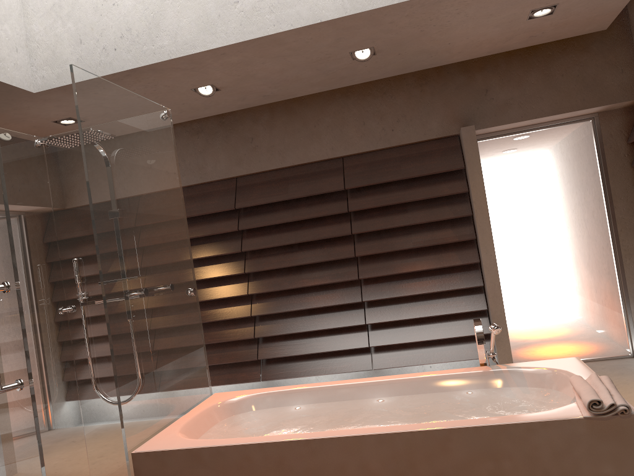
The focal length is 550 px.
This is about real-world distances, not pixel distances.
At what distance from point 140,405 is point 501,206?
3356mm

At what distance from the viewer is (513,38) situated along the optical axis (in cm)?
386

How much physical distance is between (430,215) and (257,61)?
1.85 metres

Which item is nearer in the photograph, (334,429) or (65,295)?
(334,429)

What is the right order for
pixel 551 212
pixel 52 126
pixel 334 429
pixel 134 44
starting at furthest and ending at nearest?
pixel 551 212 → pixel 52 126 → pixel 134 44 → pixel 334 429

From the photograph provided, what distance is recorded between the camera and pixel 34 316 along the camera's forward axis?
3154 mm

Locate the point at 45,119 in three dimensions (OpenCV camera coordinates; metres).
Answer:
(-2.01, -0.88, 4.06)

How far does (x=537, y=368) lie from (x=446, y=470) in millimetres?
902

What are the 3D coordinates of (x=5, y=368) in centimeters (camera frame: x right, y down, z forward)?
(-121, 51, 213)

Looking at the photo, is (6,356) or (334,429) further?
(334,429)

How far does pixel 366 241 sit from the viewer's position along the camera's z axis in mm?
4598

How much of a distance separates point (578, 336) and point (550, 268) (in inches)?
23.8

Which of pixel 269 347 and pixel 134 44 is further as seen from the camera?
pixel 269 347

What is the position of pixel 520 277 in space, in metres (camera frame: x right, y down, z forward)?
(1.71, 0.34, 4.62)

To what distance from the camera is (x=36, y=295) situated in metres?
3.19

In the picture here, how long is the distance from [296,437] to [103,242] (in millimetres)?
1181

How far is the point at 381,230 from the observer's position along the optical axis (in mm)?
4613

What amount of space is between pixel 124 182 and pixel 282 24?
50.8 inches

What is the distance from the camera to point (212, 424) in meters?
2.86

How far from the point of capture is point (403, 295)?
14.7ft

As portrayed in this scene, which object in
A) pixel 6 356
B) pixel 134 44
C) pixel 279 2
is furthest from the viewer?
pixel 134 44

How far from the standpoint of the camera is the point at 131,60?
334 cm

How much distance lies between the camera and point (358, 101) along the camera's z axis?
15.2 feet
